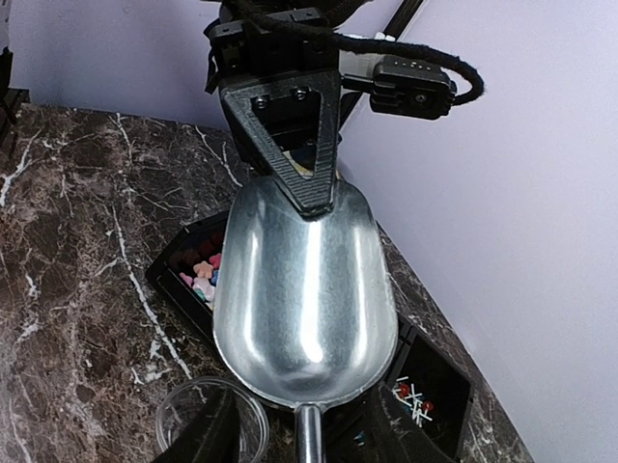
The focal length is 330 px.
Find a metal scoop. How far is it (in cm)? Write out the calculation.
Pixel: (305, 328)
Opposite edges: (213, 316), (395, 326)
Span in the image = √((395 - 213)² + (326 - 316)²) = 182 px
Actual span ≈ 5.9 cm
Depth = focal length × actual span / span in the image = 330 × 5.9 / 182 = 10.7 cm
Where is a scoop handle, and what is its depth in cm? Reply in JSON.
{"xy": [310, 446], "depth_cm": 6.7}
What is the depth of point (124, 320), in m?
0.285
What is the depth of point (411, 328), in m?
0.362
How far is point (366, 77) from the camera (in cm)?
18.9
